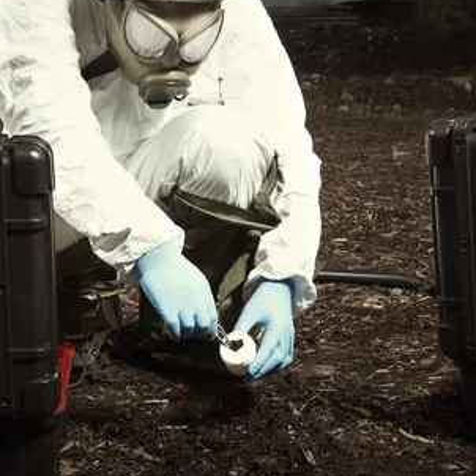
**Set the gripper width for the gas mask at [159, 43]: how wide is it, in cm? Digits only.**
17.1

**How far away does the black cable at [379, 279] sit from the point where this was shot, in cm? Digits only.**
311.2

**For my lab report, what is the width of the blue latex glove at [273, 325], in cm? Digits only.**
9.4

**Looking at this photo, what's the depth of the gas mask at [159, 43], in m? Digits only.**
2.230

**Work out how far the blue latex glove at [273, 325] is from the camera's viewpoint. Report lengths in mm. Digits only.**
2255

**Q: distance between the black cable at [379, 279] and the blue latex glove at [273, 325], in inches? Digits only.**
35.3

